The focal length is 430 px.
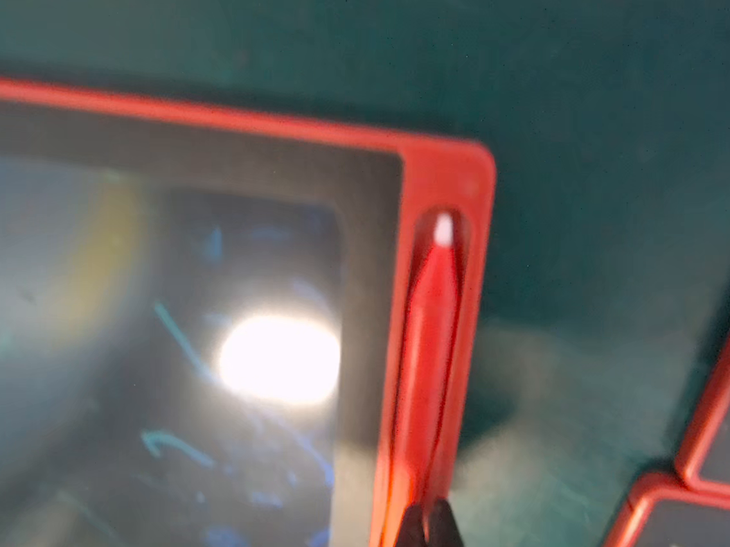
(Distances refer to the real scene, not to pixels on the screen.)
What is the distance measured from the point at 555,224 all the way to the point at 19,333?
4.23 inches

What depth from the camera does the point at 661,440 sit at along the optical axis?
3.34 inches

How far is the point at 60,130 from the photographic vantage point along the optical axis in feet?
0.265

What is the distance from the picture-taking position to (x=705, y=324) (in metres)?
0.075

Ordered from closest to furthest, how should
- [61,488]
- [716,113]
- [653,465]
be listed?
[716,113]
[653,465]
[61,488]

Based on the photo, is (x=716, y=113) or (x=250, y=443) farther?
(x=250, y=443)

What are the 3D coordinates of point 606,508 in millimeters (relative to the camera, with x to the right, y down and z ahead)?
(56, 51, 92)

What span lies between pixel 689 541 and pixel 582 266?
69 millimetres

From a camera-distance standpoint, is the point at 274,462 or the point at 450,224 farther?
the point at 274,462

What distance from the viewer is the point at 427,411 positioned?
8.4cm

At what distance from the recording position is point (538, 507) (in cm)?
9.5

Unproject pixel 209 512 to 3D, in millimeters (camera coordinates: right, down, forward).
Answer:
(-36, 53, 106)

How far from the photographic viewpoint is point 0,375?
100mm

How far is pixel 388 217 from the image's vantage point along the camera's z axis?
7.6cm

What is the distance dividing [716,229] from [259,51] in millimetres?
83

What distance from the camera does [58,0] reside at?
0.075 m

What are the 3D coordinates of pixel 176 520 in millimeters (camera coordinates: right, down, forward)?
(-44, 56, 108)

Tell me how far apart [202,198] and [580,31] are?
67mm

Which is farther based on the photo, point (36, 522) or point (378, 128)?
point (36, 522)

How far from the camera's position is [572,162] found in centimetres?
7.0

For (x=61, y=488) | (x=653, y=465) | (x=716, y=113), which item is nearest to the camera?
(x=716, y=113)

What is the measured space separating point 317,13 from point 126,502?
10.8 cm

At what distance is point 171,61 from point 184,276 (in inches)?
1.35
